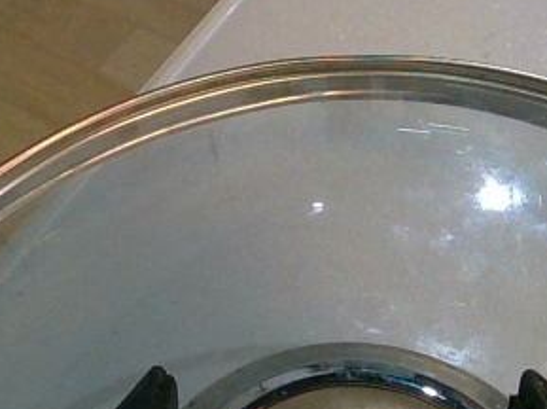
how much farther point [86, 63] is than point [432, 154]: 45 inches
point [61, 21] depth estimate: 55 inches
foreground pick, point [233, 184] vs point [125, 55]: point [233, 184]
